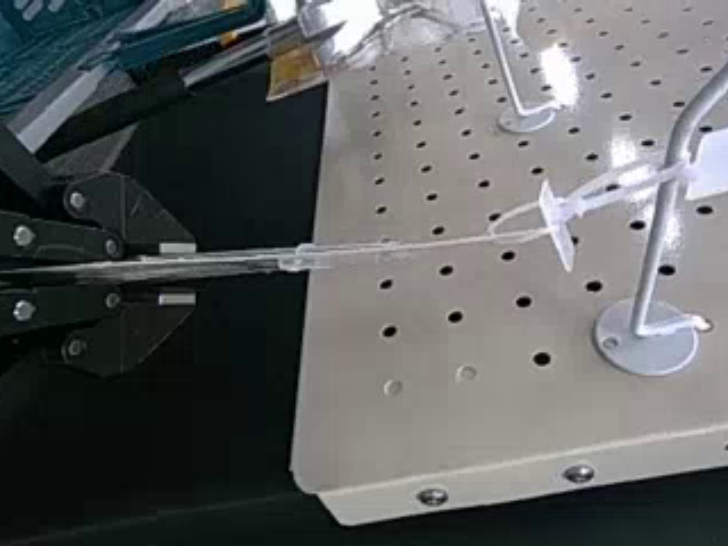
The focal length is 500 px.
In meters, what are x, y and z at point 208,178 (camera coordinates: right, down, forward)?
(-0.133, -0.081, 0.431)

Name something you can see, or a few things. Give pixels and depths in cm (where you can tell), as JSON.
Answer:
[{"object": "hook", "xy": [663, 224], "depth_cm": 13.5}, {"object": "looped plastic tie", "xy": [619, 189]}]

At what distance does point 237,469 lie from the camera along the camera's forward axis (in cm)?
19.5

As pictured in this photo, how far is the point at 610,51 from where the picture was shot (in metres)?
0.334

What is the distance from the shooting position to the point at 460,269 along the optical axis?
231 millimetres

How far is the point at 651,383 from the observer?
0.166 meters

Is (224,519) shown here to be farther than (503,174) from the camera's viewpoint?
No

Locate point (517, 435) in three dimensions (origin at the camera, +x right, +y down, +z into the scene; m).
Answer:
(0.053, 0.056, 0.168)

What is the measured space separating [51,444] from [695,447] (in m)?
0.267

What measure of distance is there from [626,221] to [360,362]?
13.7cm

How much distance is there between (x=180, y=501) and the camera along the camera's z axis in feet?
0.632

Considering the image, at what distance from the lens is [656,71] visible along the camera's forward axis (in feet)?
0.982

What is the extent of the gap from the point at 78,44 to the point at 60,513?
33.6 cm

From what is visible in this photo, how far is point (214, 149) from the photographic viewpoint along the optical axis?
474 mm

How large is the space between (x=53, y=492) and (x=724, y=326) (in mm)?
275

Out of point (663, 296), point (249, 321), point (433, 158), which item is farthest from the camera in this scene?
point (433, 158)

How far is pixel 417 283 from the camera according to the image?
0.233 meters

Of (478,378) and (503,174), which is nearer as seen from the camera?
(478,378)
